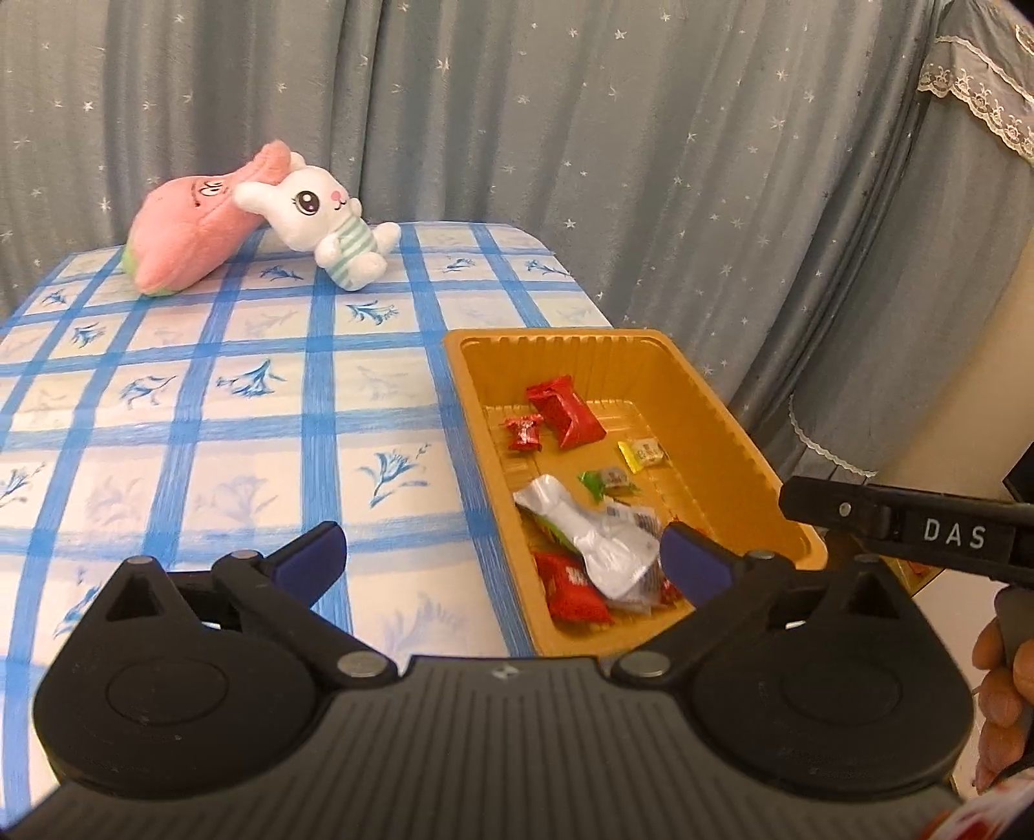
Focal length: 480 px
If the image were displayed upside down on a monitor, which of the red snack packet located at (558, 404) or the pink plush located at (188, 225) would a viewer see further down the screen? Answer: the pink plush
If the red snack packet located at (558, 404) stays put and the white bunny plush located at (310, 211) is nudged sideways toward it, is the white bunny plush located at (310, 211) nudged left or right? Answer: right
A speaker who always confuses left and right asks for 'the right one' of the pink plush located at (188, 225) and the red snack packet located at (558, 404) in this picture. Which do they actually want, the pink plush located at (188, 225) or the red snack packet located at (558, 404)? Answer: the pink plush
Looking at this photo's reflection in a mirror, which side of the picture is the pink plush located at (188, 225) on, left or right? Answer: right
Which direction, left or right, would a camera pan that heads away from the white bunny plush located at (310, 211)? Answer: right
